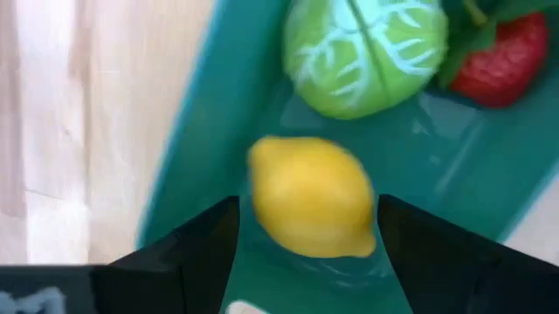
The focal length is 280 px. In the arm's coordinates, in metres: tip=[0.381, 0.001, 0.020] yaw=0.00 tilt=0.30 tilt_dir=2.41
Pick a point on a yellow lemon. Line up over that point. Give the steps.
Yellow lemon: pixel (311, 196)
Spot straight below the gripper: (308, 207)
Error right in the image ≈ 0.002 m
Error up in the image ≈ 0.008 m
Image right, in the arm's axes = (cos(yaw), sin(yaw)) = (cos(0.00), sin(0.00)) = (1.000, 0.000)
Image up, in the arm's axes = (-sin(yaw), cos(yaw)) = (0.000, 1.000)
Move = error right × image right + error up × image up = 0.002 × (1.000, 0.000) + 0.008 × (0.000, 1.000) = (0.002, 0.008) m
Target = tip + move = (0.381, 0.001) + (0.002, 0.008) = (0.383, 0.009) m
Length of the move = √(0.002² + 0.008²) = 0.008 m
Lined up to begin with (within 0.02 m)? 0.008 < 0.02, so yes
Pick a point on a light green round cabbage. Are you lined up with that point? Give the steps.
Light green round cabbage: pixel (362, 52)
Spot straight below the gripper: (308, 207)
Error right in the image ≈ 0.017 m
Error up in the image ≈ 0.054 m
Image right, in the arm's axes = (cos(yaw), sin(yaw)) = (cos(0.00), sin(0.00)) = (1.000, 0.000)
Image up, in the arm's axes = (-sin(yaw), cos(yaw)) = (0.000, 1.000)
Move = error right × image right + error up × image up = 0.017 × (1.000, 0.000) + 0.054 × (0.000, 1.000) = (0.017, 0.054) m
Target = tip + move = (0.381, 0.001) + (0.017, 0.054) = (0.398, 0.055) m
Length of the move = √(0.017² + 0.054²) = 0.057 m
Lined up (within 0.02 m)? 0.057 ≥ 0.02, so no
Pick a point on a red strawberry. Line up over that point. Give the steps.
Red strawberry: pixel (503, 60)
Spot straight below the gripper: (308, 207)
Error right in the image ≈ 0.062 m
Error up in the image ≈ 0.054 m
Image right, in the arm's axes = (cos(yaw), sin(yaw)) = (cos(0.00), sin(0.00)) = (1.000, 0.000)
Image up, in the arm's axes = (-sin(yaw), cos(yaw)) = (0.000, 1.000)
Move = error right × image right + error up × image up = 0.062 × (1.000, 0.000) + 0.054 × (0.000, 1.000) = (0.062, 0.054) m
Target = tip + move = (0.381, 0.001) + (0.062, 0.054) = (0.443, 0.055) m
Length of the move = √(0.062² + 0.054²) = 0.082 m
Lined up to begin with (within 0.02 m)? 0.082 ≥ 0.02, so no
